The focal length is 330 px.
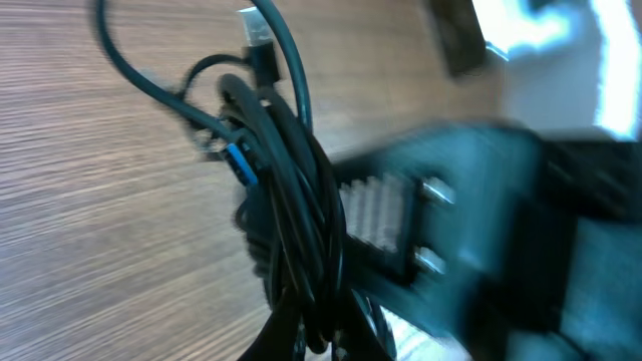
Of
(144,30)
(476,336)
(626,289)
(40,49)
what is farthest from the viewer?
(144,30)

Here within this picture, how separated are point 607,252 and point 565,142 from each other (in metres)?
0.027

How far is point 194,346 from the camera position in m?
0.226

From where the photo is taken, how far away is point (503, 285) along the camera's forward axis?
91mm

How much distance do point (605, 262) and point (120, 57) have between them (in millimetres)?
274

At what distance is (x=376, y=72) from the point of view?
1.247 feet

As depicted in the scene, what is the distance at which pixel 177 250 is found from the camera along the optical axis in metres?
0.228

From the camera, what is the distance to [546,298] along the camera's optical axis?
0.083 m

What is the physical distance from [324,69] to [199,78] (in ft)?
0.430

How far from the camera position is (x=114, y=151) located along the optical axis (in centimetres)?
21.4

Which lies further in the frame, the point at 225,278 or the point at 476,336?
the point at 225,278

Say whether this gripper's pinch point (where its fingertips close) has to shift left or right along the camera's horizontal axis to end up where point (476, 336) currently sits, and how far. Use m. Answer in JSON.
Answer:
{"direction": "right", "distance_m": 0.044}

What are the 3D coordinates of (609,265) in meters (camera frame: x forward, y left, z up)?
(0.072, -0.064, -0.019)

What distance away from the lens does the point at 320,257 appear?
93mm

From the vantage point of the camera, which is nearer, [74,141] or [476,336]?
[476,336]

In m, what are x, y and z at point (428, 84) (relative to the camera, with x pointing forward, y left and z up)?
(0.440, -0.145, 0.131)

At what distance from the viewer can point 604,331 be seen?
0.234 ft

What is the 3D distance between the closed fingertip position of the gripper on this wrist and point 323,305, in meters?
0.008

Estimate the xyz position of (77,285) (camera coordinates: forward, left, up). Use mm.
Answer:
(193, 146, -62)

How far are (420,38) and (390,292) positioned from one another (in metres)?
0.429

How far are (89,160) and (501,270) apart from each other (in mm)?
232

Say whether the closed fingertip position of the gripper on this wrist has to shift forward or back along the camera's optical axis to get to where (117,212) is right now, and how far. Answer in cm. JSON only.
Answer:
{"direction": "forward", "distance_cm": 11.5}

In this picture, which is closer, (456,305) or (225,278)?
(456,305)

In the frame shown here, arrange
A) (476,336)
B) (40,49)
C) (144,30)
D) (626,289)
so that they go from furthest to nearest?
(144,30) > (40,49) > (476,336) > (626,289)

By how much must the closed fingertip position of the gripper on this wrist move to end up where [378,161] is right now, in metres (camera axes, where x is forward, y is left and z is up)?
(0.004, -0.018, 0.040)

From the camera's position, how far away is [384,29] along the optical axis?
40.0 centimetres
